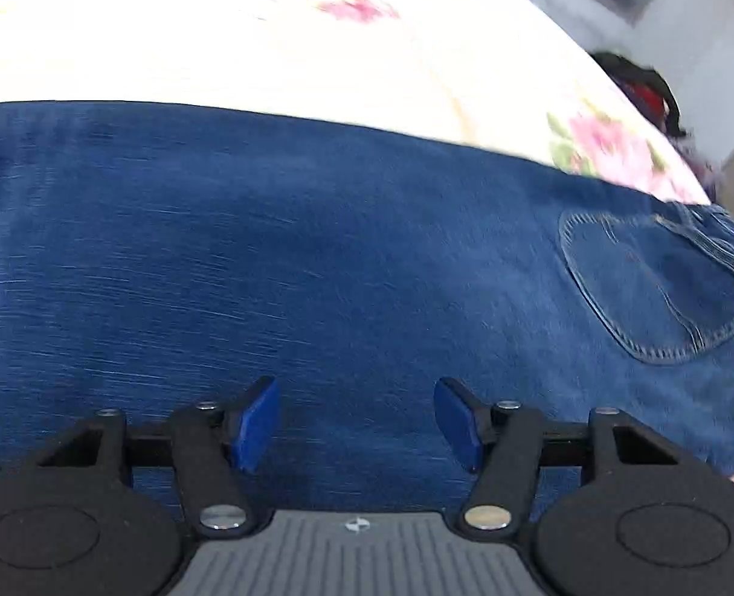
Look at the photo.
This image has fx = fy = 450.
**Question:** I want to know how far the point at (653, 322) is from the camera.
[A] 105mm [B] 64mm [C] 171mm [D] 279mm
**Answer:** [D] 279mm

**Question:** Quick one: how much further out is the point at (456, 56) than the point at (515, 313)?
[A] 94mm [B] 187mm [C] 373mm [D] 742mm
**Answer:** [B] 187mm

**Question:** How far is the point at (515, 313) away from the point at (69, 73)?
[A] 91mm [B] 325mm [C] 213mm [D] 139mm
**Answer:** [B] 325mm

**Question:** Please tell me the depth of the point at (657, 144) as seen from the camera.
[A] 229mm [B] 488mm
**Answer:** [B] 488mm

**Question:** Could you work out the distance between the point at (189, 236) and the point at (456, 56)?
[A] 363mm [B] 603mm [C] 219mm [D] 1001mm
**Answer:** [A] 363mm

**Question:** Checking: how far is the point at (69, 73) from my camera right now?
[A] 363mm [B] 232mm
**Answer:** [B] 232mm

